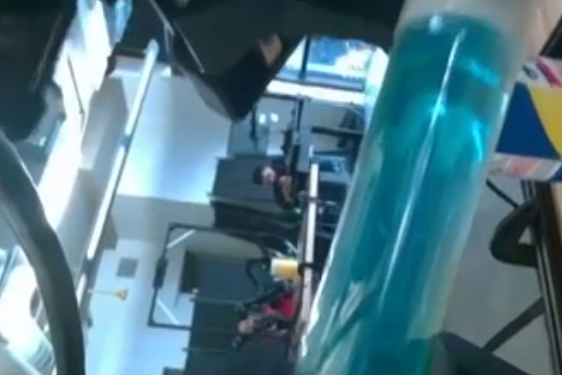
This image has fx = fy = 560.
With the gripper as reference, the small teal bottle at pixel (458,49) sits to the right.
